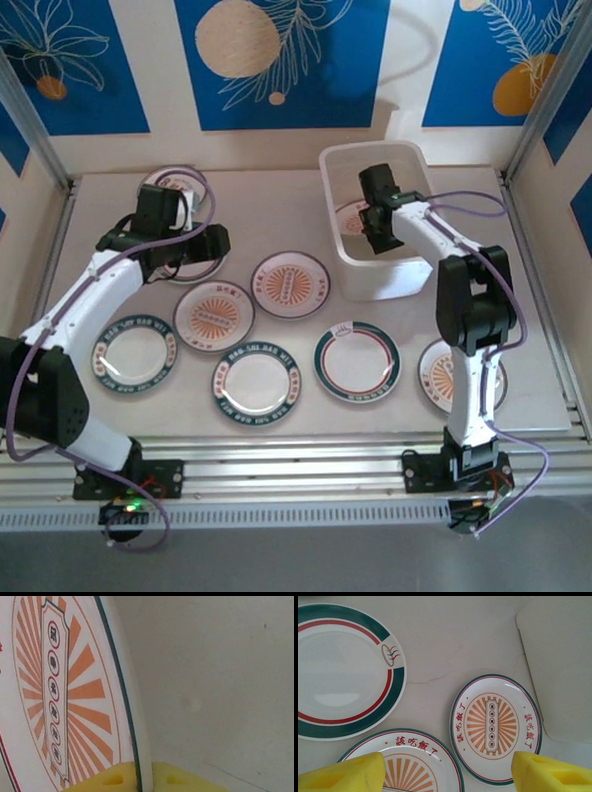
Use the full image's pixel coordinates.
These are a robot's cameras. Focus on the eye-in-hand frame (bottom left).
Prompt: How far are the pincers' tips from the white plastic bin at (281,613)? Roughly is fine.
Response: I'd put it at 8cm.

